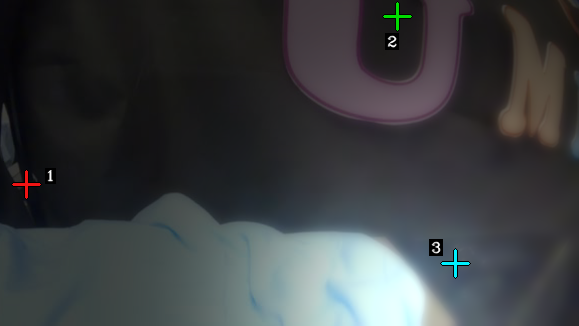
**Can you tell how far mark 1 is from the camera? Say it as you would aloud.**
Three hundred thirty-five millimetres.

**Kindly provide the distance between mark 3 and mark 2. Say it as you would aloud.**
Three hundred sixty-five millimetres.

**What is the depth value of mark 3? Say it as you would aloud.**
Three hundred forty-three millimetres.

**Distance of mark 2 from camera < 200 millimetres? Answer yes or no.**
No.

